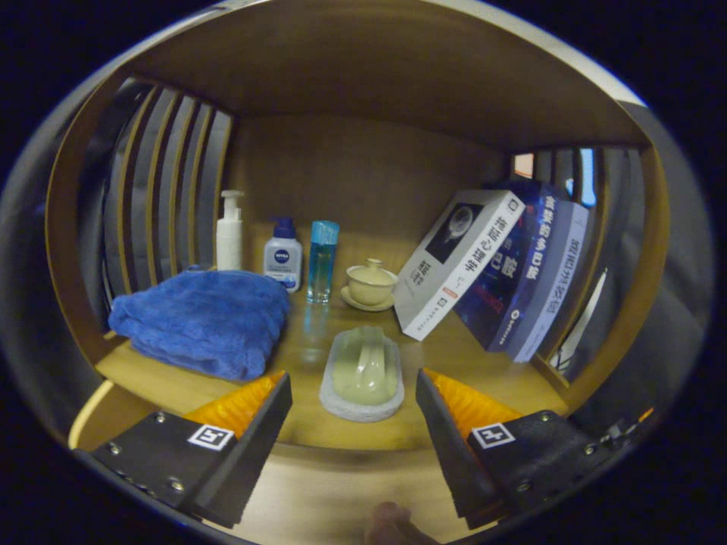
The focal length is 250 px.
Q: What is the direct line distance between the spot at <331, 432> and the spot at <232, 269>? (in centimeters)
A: approx. 31.7 centimetres
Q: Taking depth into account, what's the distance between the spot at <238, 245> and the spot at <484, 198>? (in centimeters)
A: approx. 37.7 centimetres
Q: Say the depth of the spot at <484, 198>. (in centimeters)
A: approx. 30.6 centimetres
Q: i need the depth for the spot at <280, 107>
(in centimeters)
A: approx. 32.6 centimetres
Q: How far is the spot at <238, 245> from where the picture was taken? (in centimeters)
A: approx. 35.9 centimetres
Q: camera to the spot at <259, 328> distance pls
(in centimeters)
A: approx. 20.1 centimetres
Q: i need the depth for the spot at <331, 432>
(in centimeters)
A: approx. 15.0 centimetres
